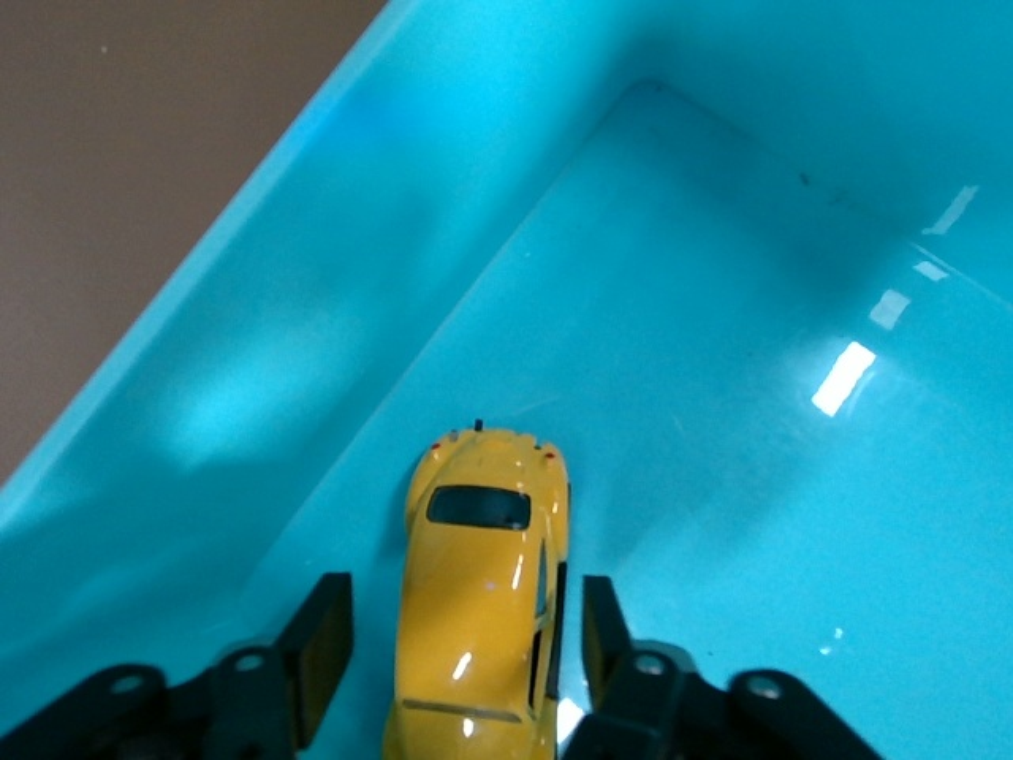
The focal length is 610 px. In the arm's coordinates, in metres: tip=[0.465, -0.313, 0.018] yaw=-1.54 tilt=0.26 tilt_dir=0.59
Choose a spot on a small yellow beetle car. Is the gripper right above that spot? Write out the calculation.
Small yellow beetle car: pixel (478, 602)
Spot straight below the gripper: (469, 605)
Offset right in the image ≈ 0.005 m
Offset up in the image ≈ 0.005 m
Image right, in the arm's axes = (cos(yaw), sin(yaw)) = (cos(-1.54), sin(-1.54)) = (0.031, -1.000)
Image up, in the arm's axes = (-sin(yaw), cos(yaw)) = (1.000, 0.031)
Move = offset right × image right + offset up × image up = 0.005 × (0.031, -1.000) + 0.005 × (1.000, 0.031) = (0.005, -0.005) m
Target = tip + move = (0.465, -0.313) + (0.005, -0.005) = (0.470, -0.318) m
Length of the move = √(0.005² + (-0.005)²) = 0.007 m
Lined up (within 0.02 m)? 0.007 < 0.02, so yes
